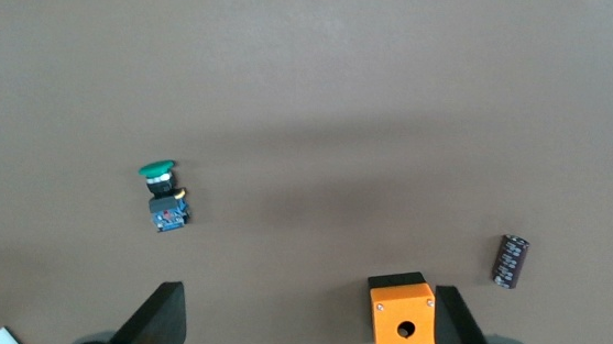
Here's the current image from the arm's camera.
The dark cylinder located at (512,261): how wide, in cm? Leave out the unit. 3.2
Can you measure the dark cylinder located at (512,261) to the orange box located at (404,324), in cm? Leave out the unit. 15.7
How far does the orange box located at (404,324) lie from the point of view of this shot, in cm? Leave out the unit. 51.3
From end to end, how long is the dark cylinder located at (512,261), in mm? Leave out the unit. 68
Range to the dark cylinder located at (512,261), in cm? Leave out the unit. 53.3
